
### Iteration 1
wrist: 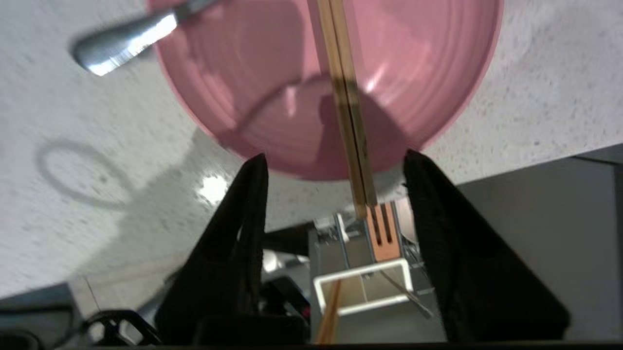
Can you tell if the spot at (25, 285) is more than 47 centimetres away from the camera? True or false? false
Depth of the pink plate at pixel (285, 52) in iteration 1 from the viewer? It's 21.6 centimetres away.

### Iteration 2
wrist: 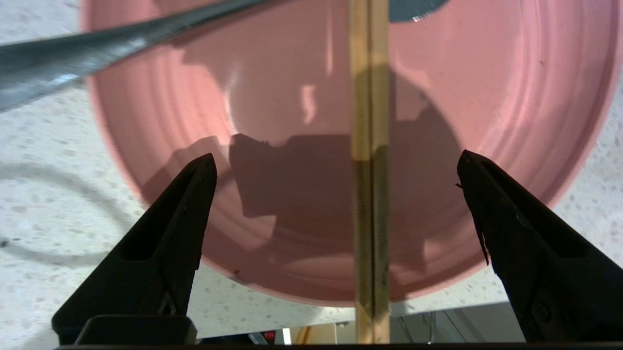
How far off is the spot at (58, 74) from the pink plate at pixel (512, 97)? The distance is about 18.5 centimetres.
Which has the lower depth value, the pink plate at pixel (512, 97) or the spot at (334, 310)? The closer one is the pink plate at pixel (512, 97).
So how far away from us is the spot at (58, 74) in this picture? Its depth is about 11.5 centimetres.

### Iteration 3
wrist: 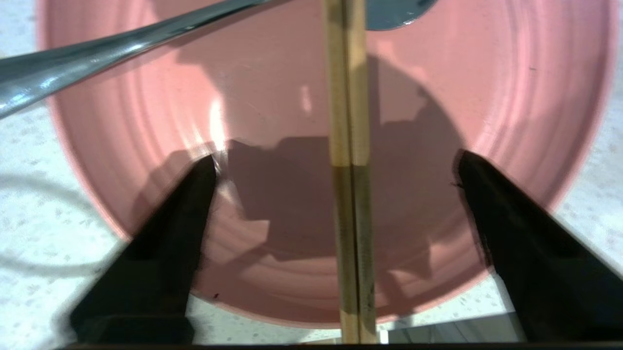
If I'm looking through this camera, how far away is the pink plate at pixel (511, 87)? It's roughly 13.4 centimetres from the lens.

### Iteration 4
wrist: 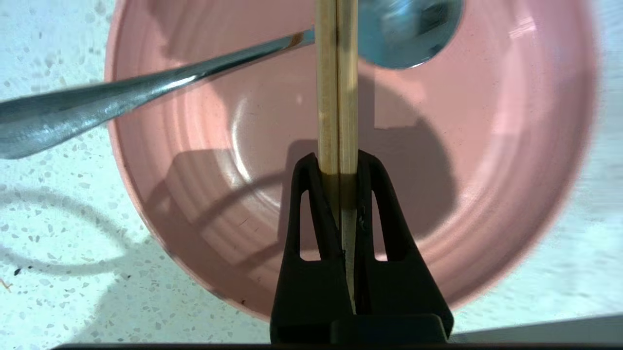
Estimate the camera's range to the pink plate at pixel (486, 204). The pink plate at pixel (486, 204) sits about 15.7 centimetres away.
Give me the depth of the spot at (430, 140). Roughly 15.8 centimetres from the viewpoint.

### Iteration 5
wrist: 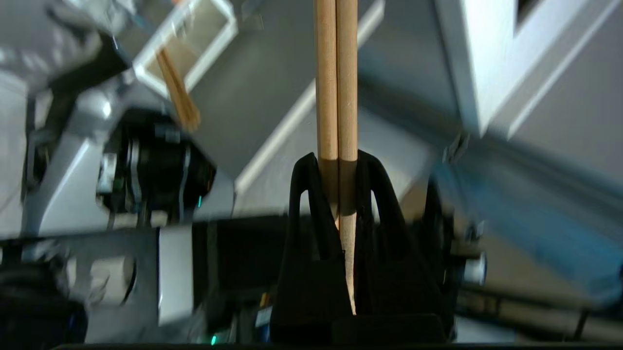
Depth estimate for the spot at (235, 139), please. Maybe 44.4 centimetres.
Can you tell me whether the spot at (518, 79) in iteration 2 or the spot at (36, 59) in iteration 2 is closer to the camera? The spot at (36, 59) in iteration 2 is closest.

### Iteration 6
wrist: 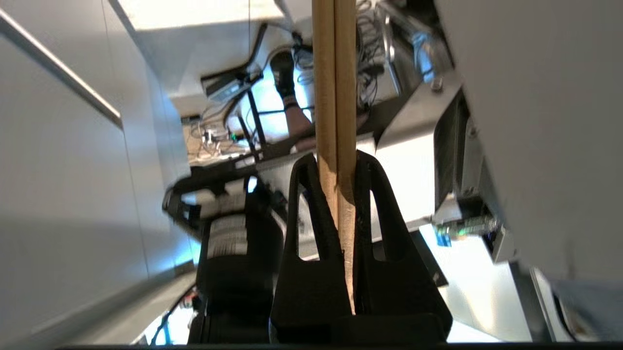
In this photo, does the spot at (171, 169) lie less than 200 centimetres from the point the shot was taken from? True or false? true
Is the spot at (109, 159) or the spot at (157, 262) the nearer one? The spot at (109, 159), it seems.
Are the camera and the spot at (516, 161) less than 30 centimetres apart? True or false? true
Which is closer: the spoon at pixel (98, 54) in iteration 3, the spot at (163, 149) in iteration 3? It looks like the spoon at pixel (98, 54) in iteration 3 is nearer.
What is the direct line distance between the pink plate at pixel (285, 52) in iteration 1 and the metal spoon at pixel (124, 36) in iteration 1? ~9.9 centimetres
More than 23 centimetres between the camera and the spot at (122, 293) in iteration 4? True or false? false
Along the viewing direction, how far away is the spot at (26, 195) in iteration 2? The depth is 15.5 centimetres.
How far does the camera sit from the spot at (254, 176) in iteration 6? That's 29.2 centimetres.
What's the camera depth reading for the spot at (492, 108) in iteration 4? It's roughly 15.3 centimetres from the lens.
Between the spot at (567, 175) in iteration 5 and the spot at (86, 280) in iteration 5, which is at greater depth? The more distant is the spot at (567, 175) in iteration 5.
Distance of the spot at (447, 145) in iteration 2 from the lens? It's roughly 15.1 centimetres from the lens.
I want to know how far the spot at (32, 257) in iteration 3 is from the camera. Its depth is about 15.2 centimetres.
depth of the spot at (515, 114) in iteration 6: The depth is 12.1 centimetres.
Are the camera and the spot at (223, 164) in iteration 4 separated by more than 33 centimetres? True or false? false
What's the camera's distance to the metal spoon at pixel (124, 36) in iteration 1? Estimated at 19.3 centimetres.
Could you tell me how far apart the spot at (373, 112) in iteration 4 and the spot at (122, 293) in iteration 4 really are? Estimated: 16.0 centimetres.
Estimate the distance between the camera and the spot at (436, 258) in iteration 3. The depth is 14.0 centimetres.
